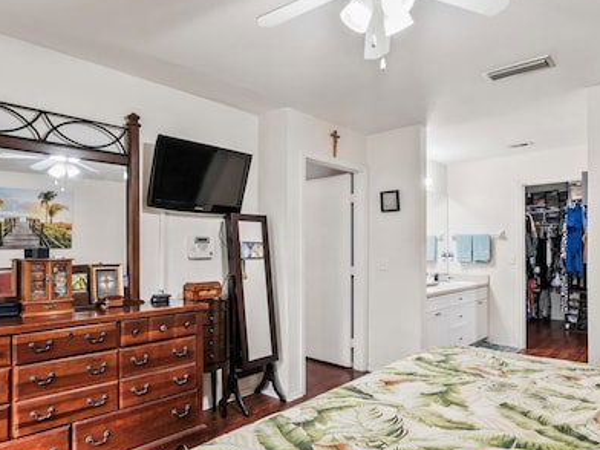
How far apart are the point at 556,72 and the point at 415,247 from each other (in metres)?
1.82

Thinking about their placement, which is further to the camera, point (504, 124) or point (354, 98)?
point (504, 124)

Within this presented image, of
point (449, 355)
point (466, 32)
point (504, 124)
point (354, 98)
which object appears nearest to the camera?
point (449, 355)

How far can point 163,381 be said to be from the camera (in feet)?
8.39

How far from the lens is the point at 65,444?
2.14 m

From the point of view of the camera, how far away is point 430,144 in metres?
4.91

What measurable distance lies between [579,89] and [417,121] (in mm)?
1314

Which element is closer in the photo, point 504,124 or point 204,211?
point 204,211

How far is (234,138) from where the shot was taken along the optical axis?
3700 mm

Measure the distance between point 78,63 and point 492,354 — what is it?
294cm

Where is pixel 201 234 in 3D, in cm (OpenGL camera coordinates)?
(-78, -9, -344)

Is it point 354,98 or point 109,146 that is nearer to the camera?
point 109,146

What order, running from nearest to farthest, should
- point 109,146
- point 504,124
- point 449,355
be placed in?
1. point 449,355
2. point 109,146
3. point 504,124

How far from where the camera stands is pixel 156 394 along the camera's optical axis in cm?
252

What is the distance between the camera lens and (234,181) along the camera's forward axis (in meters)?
3.54

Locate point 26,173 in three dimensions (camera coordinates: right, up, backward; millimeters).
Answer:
(-1573, 287, -2568)

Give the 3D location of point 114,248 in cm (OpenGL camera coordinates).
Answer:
(-123, -17, -289)

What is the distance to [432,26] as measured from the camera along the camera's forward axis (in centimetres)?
235

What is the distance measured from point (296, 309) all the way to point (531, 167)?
348 centimetres

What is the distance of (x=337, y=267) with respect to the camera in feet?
15.2

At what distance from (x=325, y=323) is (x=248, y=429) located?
11.7ft

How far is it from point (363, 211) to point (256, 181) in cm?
124

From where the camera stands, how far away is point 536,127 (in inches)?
163
